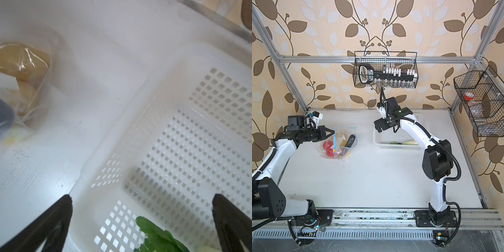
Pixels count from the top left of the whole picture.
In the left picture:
My fingers vs the perforated basket at x=241, y=131: how far apart, left to right?
(A) right: 0.16 meters
(B) left: 0.16 meters
A
How much more forward travel do the fingers need to be level with the perforated basket at x=241, y=131?
(A) 0.22 meters
(B) 0.36 meters
(C) 0.09 meters
(D) 0.14 meters
D
